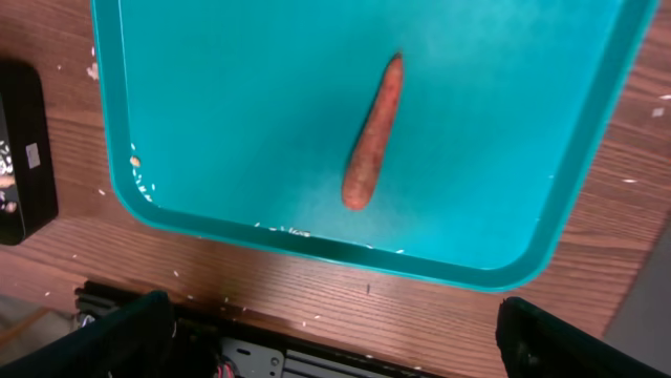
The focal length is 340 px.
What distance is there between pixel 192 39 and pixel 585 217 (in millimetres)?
368

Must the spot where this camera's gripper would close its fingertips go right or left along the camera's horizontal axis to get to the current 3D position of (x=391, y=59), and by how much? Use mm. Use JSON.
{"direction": "right", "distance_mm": 43}

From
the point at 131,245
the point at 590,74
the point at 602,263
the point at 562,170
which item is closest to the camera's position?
the point at 590,74

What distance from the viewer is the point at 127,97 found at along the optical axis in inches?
12.10

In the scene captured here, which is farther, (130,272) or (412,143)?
(130,272)

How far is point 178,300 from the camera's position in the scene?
387mm

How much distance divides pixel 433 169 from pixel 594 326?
22.5 cm

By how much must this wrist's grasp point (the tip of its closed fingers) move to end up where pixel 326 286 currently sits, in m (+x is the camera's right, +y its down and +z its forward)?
(-0.010, 0.065, 0.257)

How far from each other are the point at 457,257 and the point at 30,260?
1.576 ft

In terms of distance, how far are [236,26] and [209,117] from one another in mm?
80

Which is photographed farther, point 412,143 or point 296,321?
point 296,321

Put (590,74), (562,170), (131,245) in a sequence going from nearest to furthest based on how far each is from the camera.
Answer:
(590,74)
(562,170)
(131,245)

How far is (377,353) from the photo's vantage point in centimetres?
37.3

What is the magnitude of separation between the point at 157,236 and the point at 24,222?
4.65 inches

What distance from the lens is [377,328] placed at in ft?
1.185

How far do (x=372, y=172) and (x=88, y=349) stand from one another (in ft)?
0.752

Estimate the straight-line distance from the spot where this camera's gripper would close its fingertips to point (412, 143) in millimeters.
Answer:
215

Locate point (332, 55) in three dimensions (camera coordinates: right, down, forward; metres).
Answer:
(-0.004, -0.108, 0.272)

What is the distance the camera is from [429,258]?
323 millimetres

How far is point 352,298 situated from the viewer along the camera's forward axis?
0.353 meters

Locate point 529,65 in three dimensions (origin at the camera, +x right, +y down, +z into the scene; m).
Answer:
(0.146, -0.094, 0.256)

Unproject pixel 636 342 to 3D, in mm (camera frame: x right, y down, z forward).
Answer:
(287, 146, 324)

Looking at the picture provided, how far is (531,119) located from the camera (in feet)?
0.882

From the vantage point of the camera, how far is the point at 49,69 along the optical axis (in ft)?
1.025

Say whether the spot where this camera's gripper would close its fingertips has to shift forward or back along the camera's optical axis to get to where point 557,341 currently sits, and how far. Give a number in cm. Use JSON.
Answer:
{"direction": "back", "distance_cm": 2.4}

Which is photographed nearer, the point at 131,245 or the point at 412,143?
the point at 412,143

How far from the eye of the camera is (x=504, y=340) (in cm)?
9.3
